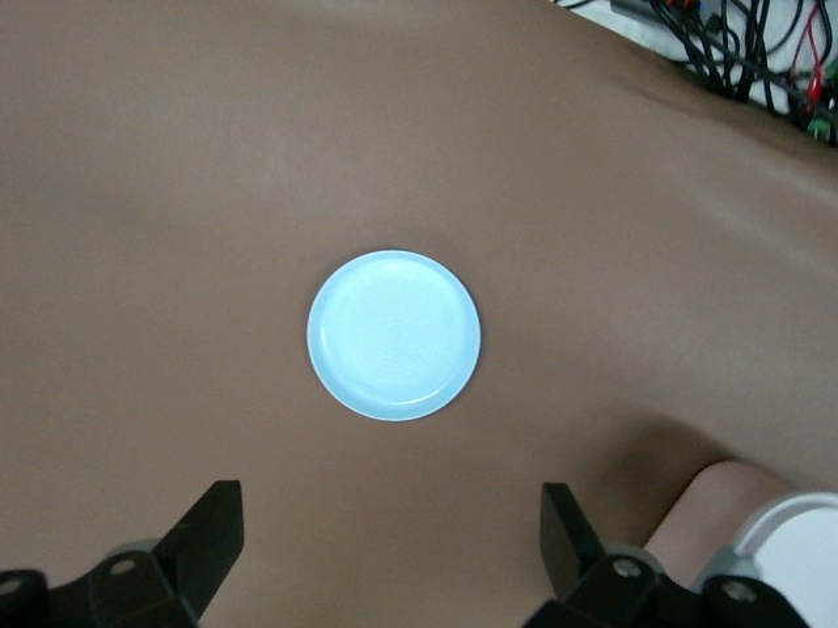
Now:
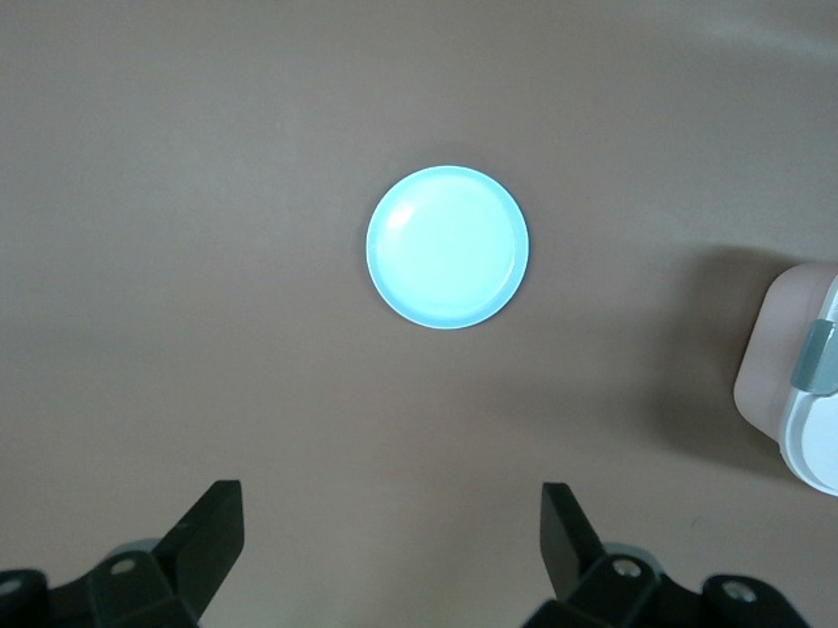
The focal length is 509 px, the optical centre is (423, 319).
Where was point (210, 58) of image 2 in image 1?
[205, 69]
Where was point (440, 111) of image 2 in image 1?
[427, 199]
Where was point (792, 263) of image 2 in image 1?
[731, 456]
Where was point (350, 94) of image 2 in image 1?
[340, 153]
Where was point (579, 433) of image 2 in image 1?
[476, 559]
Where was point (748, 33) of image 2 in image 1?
[750, 217]
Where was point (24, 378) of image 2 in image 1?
out of view
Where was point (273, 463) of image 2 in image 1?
[152, 503]
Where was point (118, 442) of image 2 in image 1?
out of view
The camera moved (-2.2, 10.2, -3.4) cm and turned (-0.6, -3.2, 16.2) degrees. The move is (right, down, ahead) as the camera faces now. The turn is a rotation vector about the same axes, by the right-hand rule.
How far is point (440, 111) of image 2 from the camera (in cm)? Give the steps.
Same point in image 1: (427, 199)
Lens distortion: small
Without the rotation = (427, 199) rotated by (0.6, 3.2, -16.2) degrees = (421, 193)
Shift in y = 193 − 111 = 82 px
Pixels from centre = 193 − 319 = -126 px
Depth = (focal length × move down − pixels from centre × move ahead) / shift = (509 × 10.2 − (-126) × (-3.4)) / 82 = (5191.8 − 428.4) / 82 = 4763.4 / 82 = 58.1 cm
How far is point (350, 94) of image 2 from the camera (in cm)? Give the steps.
Same point in image 1: (340, 153)
Lens distortion: small
Without the rotation = (340, 153) rotated by (0.6, 3.2, -16.2) degrees = (325, 174)
Shift in y = 174 − 94 = 80 px
Pixels from centre = 174 − 319 = -145 px
Depth = (focal length × move down − pixels from centre × move ahead) / shift = (509 × 10.2 − (-145) × (-3.4)) / 80 = (5191.8 − 493) / 80 = 4698.8 / 80 = 58.7 cm
